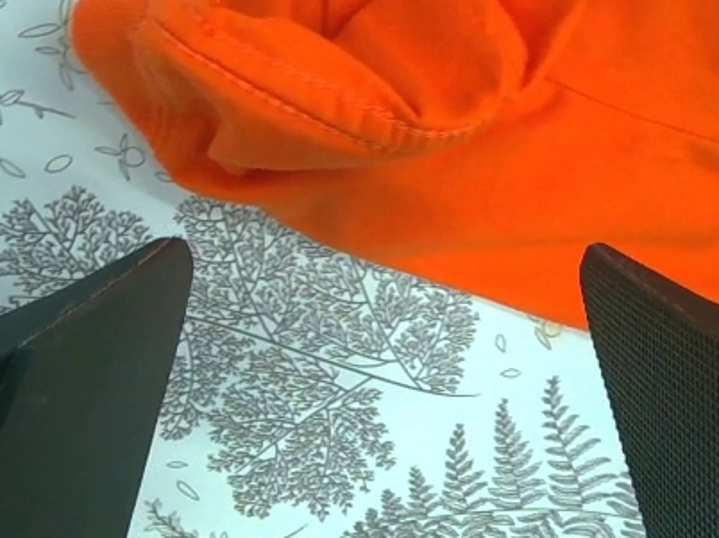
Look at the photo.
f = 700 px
- Find the left/right offset of the orange cloth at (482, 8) relative to the tips of the gripper.
- right by 0.025 metres
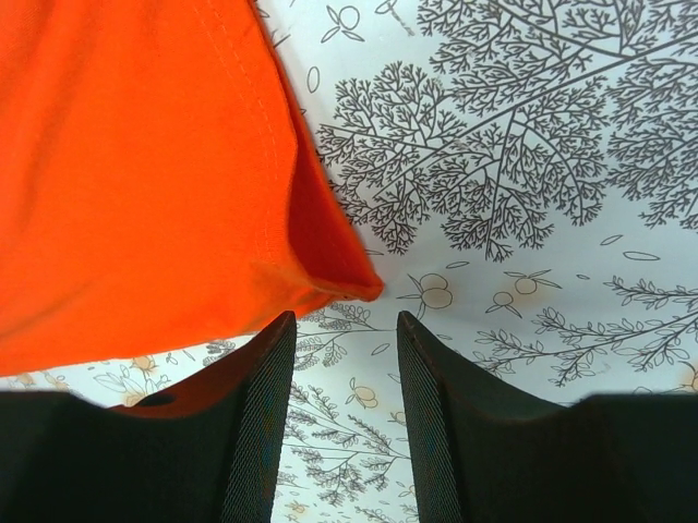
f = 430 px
- Find the left/right offset of the orange cloth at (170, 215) relative to the tips of the gripper.
- left by 0.072 metres
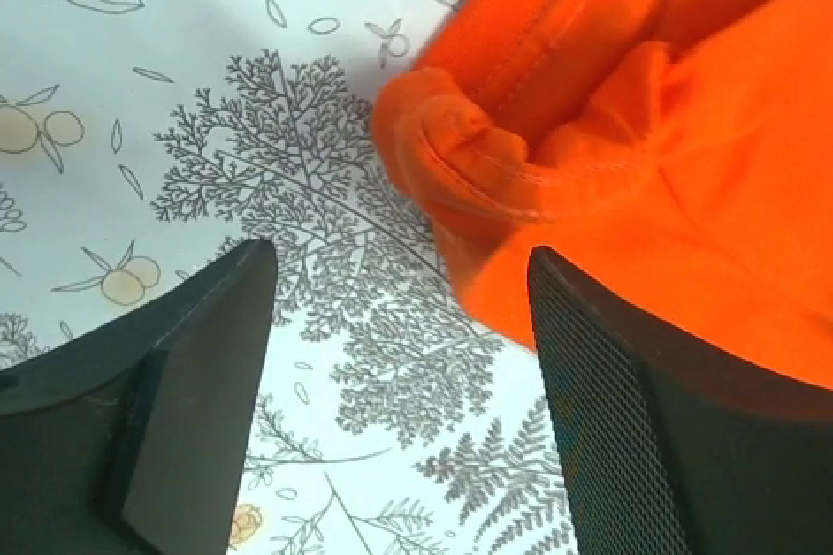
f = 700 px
- Find the left/right offset of the orange cloth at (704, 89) relative to the tips of the gripper.
- right by 0.080 metres
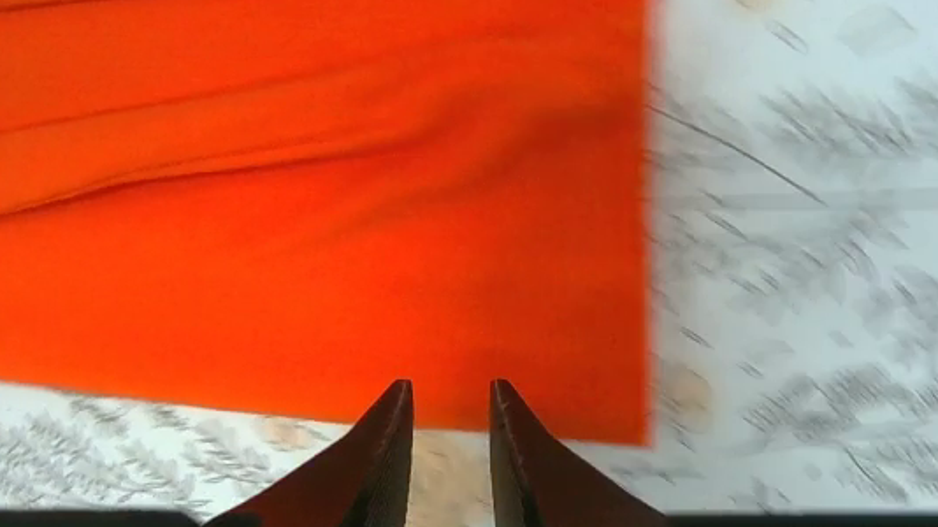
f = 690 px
- Find the left/right offset of the orange cloth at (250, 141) relative to the tips of the gripper.
- left by 0.054 metres
